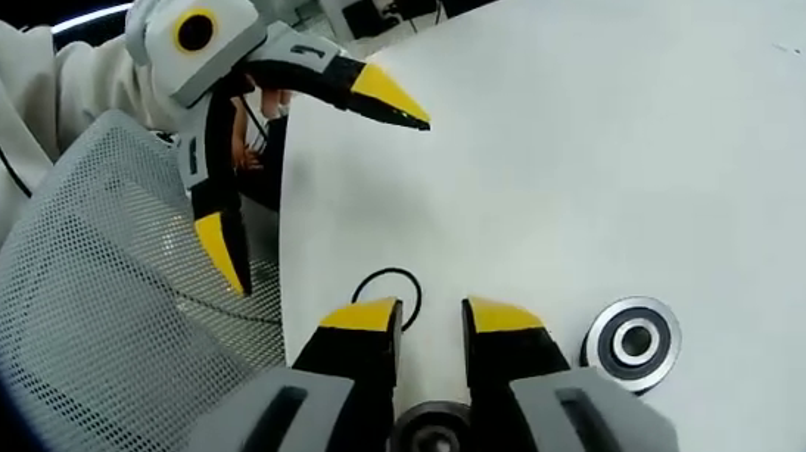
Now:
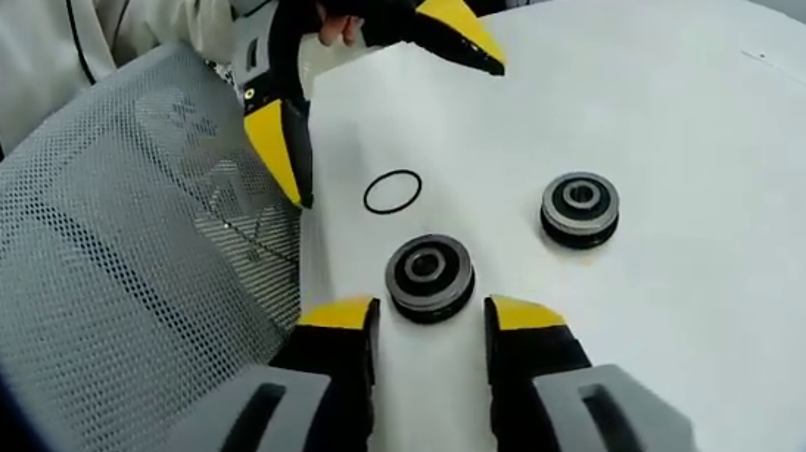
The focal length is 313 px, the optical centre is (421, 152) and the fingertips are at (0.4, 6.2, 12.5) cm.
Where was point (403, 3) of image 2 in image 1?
[337, 83]
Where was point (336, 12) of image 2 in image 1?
[270, 88]
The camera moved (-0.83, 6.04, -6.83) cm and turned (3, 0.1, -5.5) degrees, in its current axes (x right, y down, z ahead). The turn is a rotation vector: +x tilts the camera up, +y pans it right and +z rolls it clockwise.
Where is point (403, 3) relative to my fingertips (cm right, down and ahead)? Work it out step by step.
Same point in image 1: (337, 83)
Lens distortion: too large to triangulate
Depth ≈ 13.7 cm
Right of the camera ≈ -0.9 cm
Down from the camera ≈ -7.1 cm
From the fingertips = (right, down, depth) - fingertips = (-0.9, -7.1, 13.7) - (0.4, 6.2, 12.5) = (-1.3, -13.3, 1.2) cm
If I closed now, would that point be between the fingertips? no
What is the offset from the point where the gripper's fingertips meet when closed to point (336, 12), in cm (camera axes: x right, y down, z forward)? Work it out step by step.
Same point in image 1: (270, 88)
Lens distortion: large, but it has little effect on this depth
With the camera's turn undone = (270, 88) rotated by (-3, -0.1, 5.5) degrees = (277, 91)
Disparity in y = 91 - 12 = 79 px
Pixels from centre = 91 - 152 = -61 px
Depth = (focal length * move down - pixels from centre * move ahead) / disparity = (313 * 6.04 - (-61) * (-6.83)) / 79 = (1890.52 - 416.63) / 79 = 1473.89 / 79 = 18.7 cm
Right of the camera ≈ -5.6 cm
Down from the camera ≈ -9.2 cm
From the fingertips = (right, down, depth) - fingertips = (-5.6, -9.2, 18.7) - (0.4, 6.2, 12.5) = (-6.0, -15.4, 6.2) cm
If I closed now, would that point be between the fingertips? no
